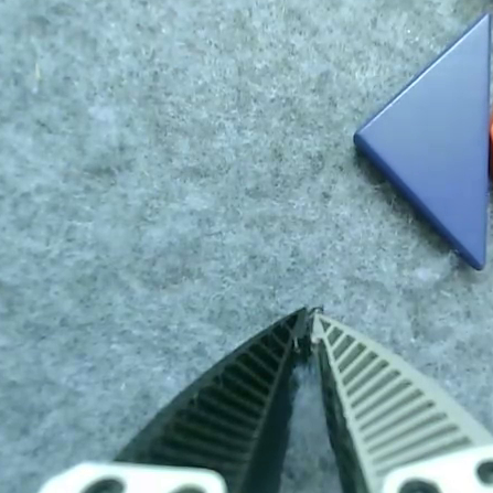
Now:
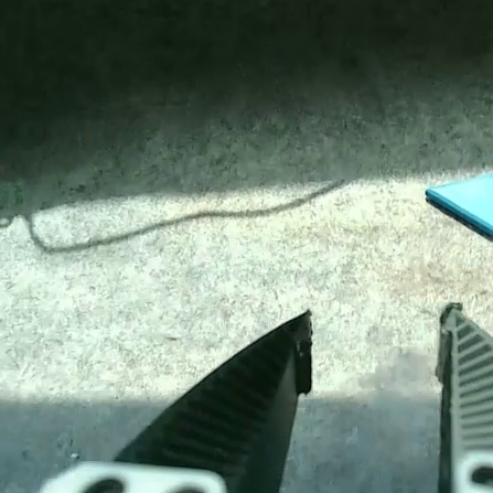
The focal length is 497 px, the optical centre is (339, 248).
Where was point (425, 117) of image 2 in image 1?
out of view
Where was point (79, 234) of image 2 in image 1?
out of view
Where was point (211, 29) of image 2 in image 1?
out of view
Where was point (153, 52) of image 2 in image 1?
out of view
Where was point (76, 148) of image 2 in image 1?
out of view
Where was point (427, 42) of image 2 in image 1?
out of view
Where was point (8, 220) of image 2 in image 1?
out of view
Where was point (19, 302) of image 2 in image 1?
out of view
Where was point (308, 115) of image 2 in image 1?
out of view
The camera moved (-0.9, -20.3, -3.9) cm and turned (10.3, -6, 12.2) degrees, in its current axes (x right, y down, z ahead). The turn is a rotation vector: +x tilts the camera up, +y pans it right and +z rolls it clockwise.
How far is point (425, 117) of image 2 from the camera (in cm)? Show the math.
Match in image 1: out of view, so can't triangulate
Estimated depth ≈ 22.9 cm
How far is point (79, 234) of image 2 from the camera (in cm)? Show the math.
Match in image 1: out of view, so can't triangulate
Estimated depth ≈ 23.2 cm
